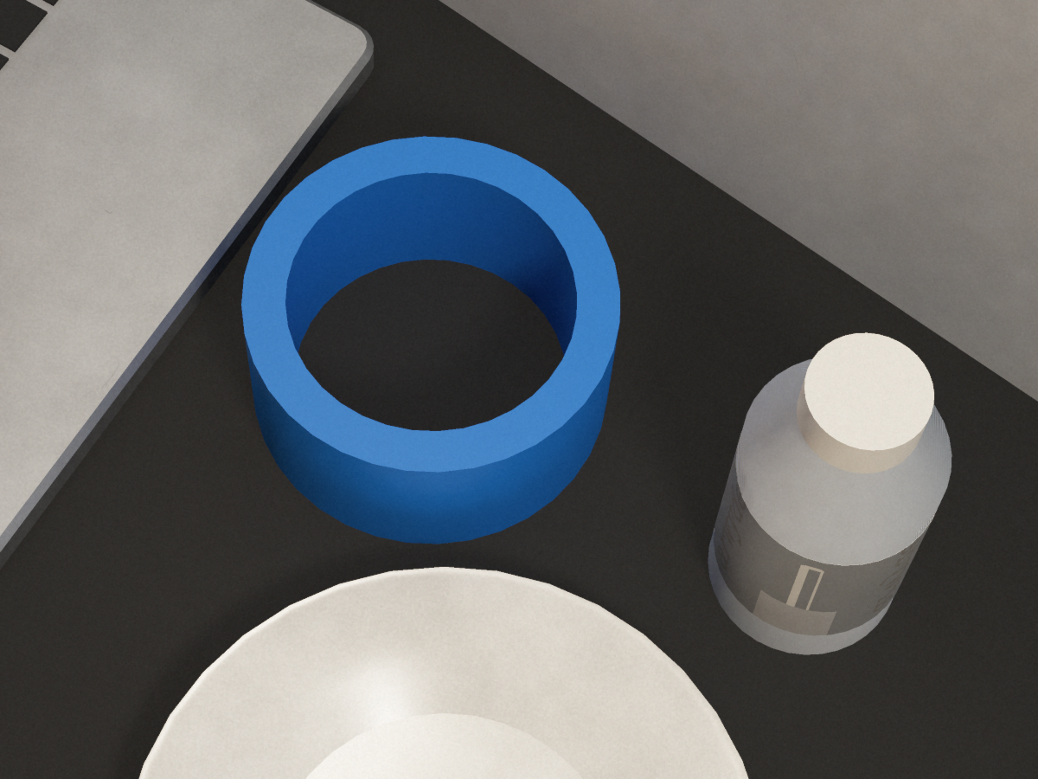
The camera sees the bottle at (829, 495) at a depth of 22.6 inches.
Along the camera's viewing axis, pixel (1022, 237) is 24.7 inches out.
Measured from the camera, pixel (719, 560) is 25.2 inches away.
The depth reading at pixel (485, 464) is 24.3 inches.
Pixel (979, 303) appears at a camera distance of 26.2 inches.
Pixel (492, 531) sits 25.9 inches from the camera.
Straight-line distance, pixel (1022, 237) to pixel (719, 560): 4.5 inches.
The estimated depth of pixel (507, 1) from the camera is 27.9 inches.
